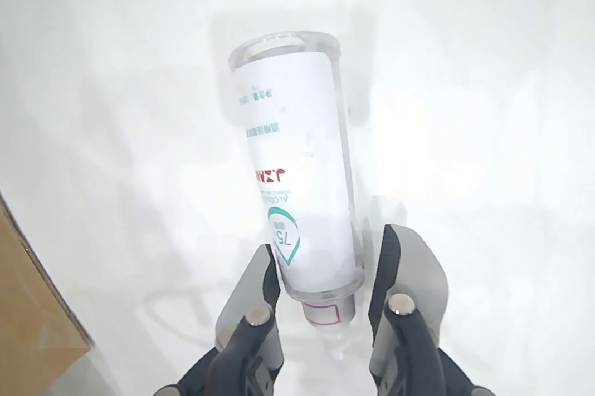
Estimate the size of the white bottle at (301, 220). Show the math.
Real size ≈ 11.9 cm
Opposite edges: (282, 33), (313, 324)
Size in the image = √((313 - 282)² + (324 - 33)²) = 293 px
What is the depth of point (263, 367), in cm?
7.8
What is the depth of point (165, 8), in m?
0.11
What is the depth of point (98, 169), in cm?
14.3
